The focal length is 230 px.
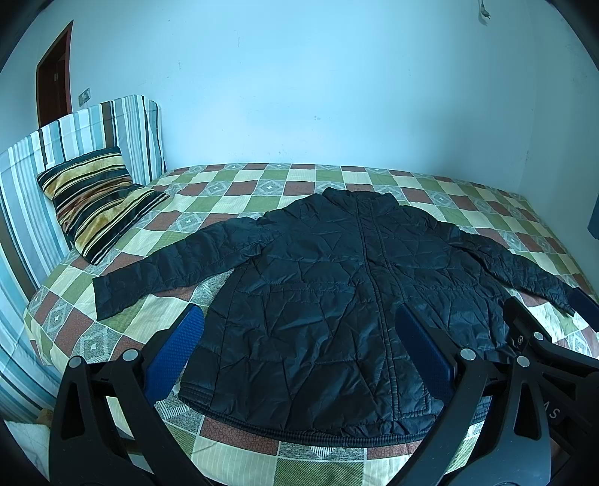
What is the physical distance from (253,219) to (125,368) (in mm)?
444

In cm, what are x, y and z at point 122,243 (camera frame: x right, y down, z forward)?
(-43.2, -0.1, 44.2)

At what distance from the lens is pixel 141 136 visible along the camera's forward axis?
0.680 meters

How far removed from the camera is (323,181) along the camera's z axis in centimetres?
67.3

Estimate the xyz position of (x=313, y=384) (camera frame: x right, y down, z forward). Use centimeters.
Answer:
(1.4, 14.4, 20.4)

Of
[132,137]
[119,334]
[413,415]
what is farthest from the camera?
[132,137]

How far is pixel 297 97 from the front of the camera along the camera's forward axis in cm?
65.7

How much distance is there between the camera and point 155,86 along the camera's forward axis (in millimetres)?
636

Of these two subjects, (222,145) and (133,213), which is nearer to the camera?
(133,213)

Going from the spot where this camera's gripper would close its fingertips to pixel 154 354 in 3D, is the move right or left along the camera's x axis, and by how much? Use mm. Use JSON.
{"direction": "left", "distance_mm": 51}

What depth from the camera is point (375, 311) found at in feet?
0.900

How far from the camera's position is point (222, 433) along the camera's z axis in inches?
6.47

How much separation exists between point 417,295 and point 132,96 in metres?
1.063

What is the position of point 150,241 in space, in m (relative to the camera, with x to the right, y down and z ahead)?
(-0.342, -0.006, 0.450)

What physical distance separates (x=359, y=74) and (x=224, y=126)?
1.690 ft

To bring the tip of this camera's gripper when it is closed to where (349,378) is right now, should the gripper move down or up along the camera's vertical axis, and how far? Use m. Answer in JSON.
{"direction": "down", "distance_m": 0.106}

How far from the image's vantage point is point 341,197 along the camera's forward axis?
21.07 inches

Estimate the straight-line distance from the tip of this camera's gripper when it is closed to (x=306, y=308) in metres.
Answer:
0.164

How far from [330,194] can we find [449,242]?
298 mm

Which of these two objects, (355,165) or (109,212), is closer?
(109,212)

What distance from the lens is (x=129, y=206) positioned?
1.691 feet

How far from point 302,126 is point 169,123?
55.5cm

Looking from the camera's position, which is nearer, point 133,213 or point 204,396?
point 204,396

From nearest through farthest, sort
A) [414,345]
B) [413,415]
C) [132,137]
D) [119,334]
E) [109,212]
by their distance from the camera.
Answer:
[414,345] < [413,415] < [119,334] < [109,212] < [132,137]

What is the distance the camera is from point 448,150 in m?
0.678

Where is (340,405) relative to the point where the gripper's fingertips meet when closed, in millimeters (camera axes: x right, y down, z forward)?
(41, 123, 53)

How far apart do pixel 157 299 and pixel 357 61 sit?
2.747 feet
